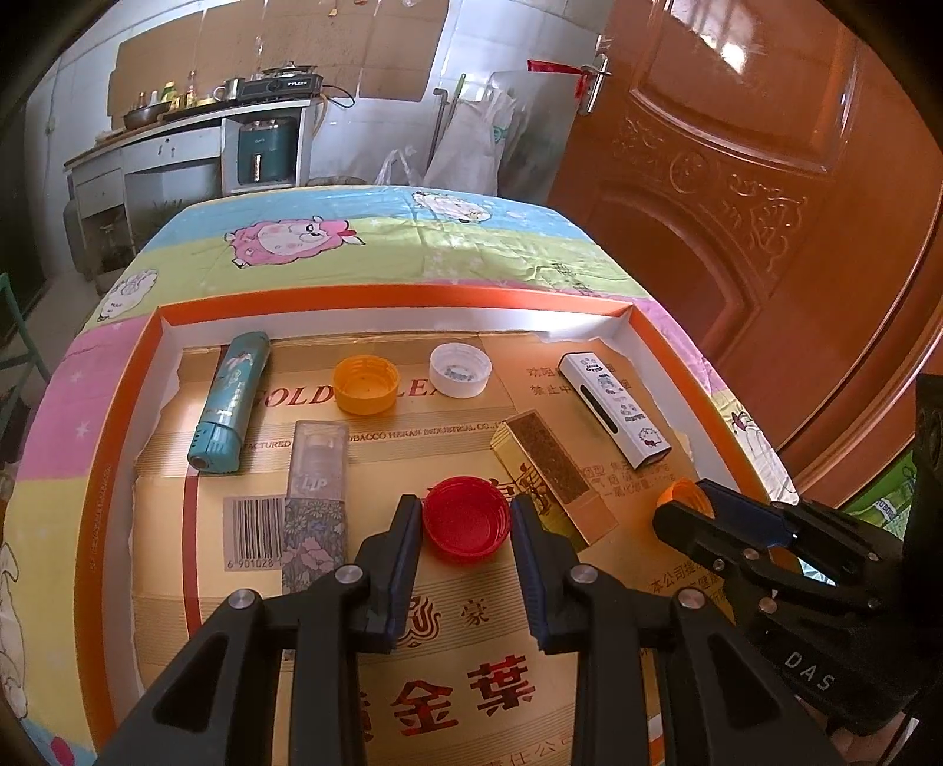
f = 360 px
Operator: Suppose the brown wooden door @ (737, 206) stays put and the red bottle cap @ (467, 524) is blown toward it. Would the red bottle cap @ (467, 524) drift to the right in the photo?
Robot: Yes.
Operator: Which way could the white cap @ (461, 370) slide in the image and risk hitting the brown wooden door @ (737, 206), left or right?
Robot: Right.
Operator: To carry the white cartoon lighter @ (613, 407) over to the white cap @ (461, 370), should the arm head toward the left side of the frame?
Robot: Yes.
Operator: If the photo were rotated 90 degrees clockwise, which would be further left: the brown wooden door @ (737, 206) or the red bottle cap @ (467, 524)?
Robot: The red bottle cap.
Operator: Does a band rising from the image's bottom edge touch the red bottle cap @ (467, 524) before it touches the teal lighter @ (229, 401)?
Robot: Yes.
